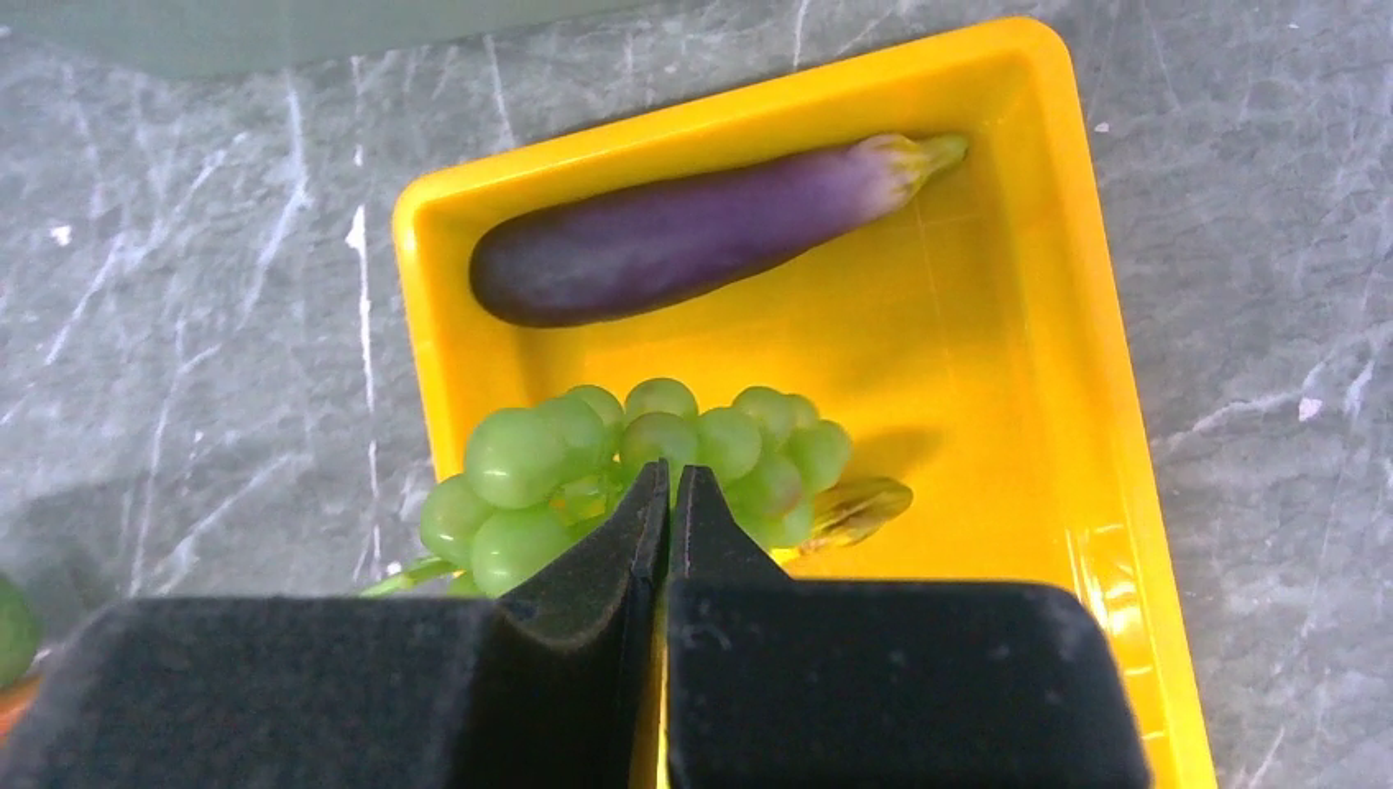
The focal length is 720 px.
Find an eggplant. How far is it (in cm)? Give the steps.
Position in the image: (621, 253)
Edges: (474, 291), (940, 171)
Apparent span = sqrt((940 - 474)^2 + (291 - 171)^2) = 481 px
Actual span: about 19.3 cm
Depth = focal length * actual span / apparent span = 720 * 19.3 / 481 = 28.9 cm
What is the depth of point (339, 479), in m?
0.348
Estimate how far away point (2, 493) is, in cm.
38.6
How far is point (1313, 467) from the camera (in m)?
0.272
